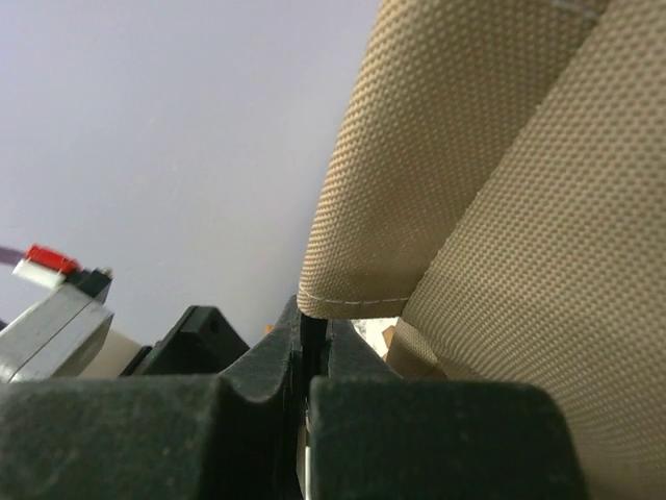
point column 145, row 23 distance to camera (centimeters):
51.4
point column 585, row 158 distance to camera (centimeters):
6.6
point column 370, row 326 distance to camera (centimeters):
52.2
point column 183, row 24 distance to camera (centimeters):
53.6
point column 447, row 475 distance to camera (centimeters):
2.9
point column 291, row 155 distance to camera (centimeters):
65.8
